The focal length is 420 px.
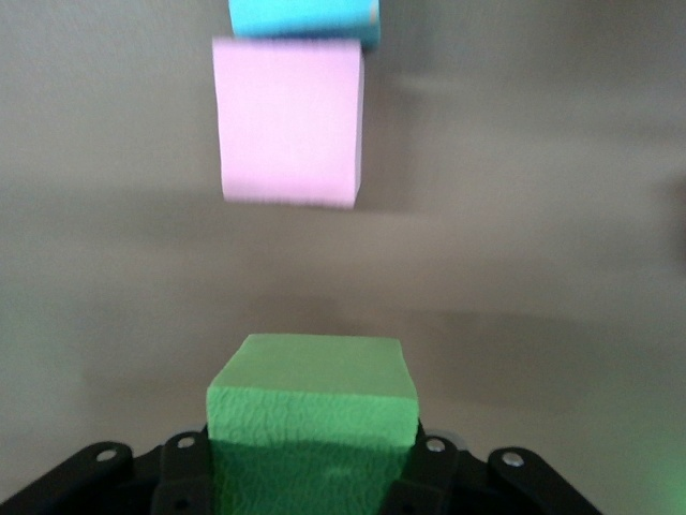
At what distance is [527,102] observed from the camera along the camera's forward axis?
0.211m

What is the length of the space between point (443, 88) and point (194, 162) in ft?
0.465

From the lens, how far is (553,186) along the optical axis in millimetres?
223

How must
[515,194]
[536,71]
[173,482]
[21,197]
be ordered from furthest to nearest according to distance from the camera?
[21,197] → [515,194] → [536,71] → [173,482]

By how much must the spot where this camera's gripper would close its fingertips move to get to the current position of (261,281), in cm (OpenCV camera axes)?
(-4.2, -5.0, 9.1)

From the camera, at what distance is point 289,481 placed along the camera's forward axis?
11.7 centimetres

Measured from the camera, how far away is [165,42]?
0.216 metres

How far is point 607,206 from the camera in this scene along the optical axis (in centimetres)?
22.5

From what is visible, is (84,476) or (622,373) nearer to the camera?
(84,476)

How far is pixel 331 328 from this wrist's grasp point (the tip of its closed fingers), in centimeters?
10.0

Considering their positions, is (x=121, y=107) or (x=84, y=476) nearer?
(x=84, y=476)

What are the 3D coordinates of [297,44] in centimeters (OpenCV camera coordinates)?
(-1.9, -8.5, 16.2)

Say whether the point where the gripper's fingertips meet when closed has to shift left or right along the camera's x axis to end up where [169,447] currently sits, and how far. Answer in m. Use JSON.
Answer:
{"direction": "left", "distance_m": 0.038}

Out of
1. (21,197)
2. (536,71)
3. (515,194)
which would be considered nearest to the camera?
(536,71)

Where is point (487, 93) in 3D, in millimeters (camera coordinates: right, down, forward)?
(72, -86, 211)

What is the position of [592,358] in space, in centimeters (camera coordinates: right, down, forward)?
(15.2, 6.0, 25.5)

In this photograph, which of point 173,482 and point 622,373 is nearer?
point 173,482

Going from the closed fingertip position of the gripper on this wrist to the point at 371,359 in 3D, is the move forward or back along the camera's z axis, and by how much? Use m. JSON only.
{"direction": "back", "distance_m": 0.024}

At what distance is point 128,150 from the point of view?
0.237 m

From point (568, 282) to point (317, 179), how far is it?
162 mm

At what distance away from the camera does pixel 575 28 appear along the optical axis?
0.199 m

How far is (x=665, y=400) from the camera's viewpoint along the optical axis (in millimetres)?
260

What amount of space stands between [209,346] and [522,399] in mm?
208

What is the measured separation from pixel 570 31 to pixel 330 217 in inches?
5.93

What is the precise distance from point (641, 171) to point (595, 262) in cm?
5.3

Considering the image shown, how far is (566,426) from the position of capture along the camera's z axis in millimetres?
272

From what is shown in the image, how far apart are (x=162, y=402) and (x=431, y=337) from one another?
19.5cm
